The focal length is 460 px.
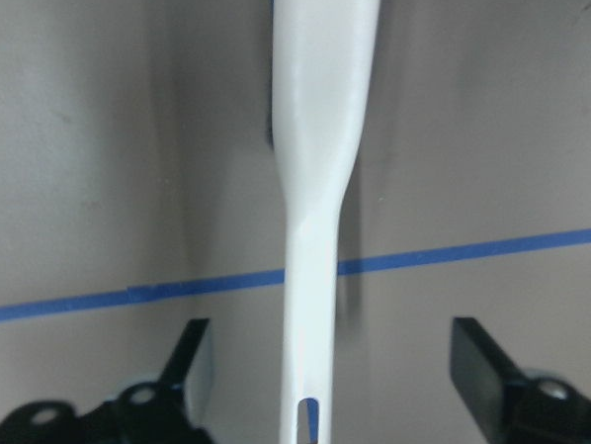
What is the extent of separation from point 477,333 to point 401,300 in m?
0.158

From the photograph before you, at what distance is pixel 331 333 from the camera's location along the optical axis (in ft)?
0.674

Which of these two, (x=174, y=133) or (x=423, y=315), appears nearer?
(x=174, y=133)

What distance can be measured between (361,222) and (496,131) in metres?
0.089

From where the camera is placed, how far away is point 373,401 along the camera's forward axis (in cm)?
32.2

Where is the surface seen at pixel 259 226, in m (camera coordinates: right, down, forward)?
(-0.020, 0.003, 0.262)

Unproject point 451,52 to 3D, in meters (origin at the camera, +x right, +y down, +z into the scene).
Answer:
(0.079, -0.085, 0.233)

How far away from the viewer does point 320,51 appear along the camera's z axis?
0.569ft

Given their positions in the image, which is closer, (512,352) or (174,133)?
(174,133)

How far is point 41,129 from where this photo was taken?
9.05 inches

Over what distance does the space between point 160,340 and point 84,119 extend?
0.454 ft

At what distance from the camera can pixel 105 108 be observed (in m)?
0.229

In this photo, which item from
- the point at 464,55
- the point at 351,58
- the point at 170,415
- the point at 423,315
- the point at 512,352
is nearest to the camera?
the point at 170,415

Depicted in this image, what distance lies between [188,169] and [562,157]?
0.210 m

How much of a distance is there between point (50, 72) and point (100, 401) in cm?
20.5

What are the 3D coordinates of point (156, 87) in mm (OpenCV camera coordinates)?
(-68, -66, 227)

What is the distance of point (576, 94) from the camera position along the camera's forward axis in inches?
9.76

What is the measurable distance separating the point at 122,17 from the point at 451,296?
0.242 meters

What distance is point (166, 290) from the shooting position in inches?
10.73

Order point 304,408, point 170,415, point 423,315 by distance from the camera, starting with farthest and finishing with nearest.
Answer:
point 423,315 > point 304,408 > point 170,415

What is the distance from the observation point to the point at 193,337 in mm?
135

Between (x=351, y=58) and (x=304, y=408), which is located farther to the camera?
(x=304, y=408)

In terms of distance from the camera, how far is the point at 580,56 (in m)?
0.240
